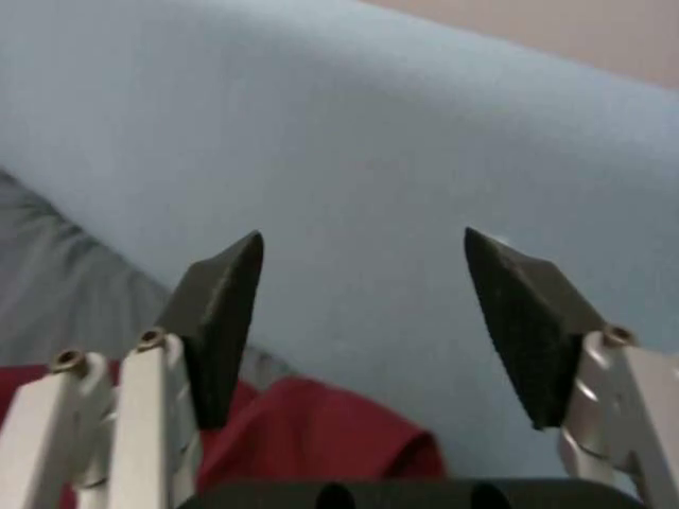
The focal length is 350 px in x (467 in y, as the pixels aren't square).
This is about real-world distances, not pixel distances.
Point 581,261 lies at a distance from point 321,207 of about 28.0 centimeters.
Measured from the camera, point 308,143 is 42.0 centimeters away.
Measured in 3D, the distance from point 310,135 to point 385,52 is 11.1 centimeters.
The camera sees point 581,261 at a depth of 32.4 centimeters.
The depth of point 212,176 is 49.9 centimeters.
